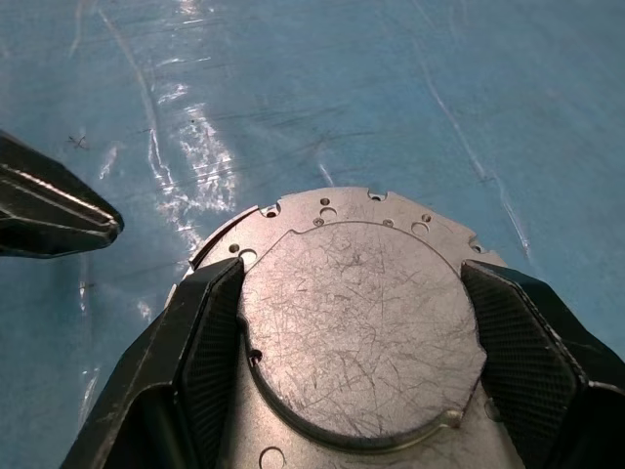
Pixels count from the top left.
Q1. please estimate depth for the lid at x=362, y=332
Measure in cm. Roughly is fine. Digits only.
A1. 9

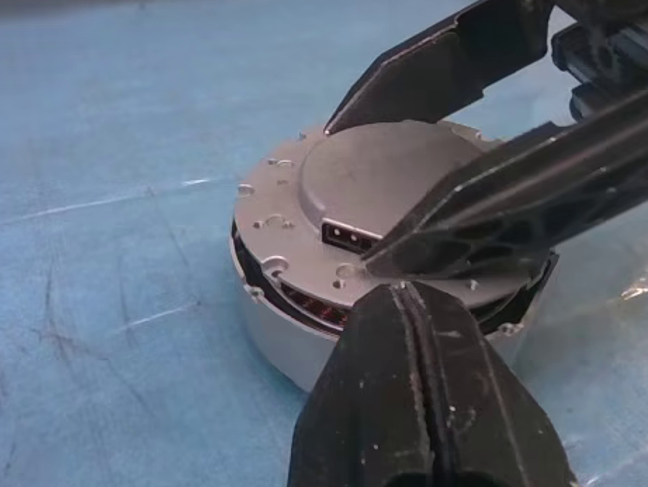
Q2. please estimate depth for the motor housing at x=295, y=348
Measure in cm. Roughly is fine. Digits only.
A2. 14

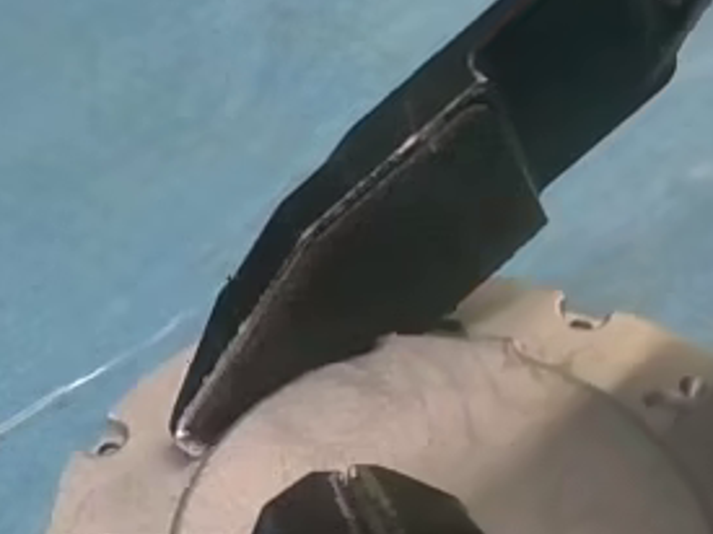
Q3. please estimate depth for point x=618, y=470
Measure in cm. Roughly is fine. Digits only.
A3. 11

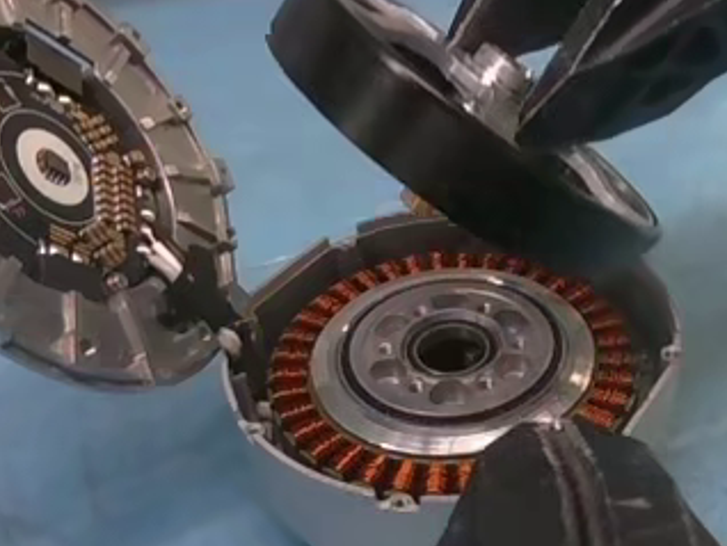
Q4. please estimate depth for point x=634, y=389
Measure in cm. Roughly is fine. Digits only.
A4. 17

